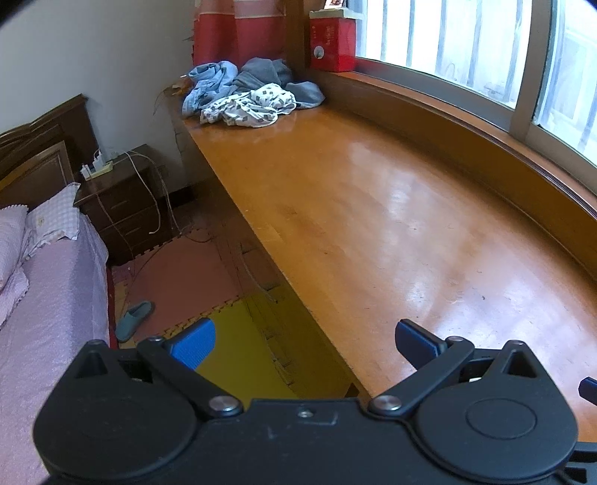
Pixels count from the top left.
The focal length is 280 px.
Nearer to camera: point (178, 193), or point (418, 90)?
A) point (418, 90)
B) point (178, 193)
A
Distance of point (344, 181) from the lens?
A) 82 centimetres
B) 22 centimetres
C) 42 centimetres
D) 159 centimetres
C
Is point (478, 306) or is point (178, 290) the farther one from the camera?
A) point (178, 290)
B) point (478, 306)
A
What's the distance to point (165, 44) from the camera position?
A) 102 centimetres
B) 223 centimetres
A
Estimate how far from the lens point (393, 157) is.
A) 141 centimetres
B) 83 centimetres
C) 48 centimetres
C
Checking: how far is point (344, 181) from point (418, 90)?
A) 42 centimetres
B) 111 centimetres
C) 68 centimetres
A
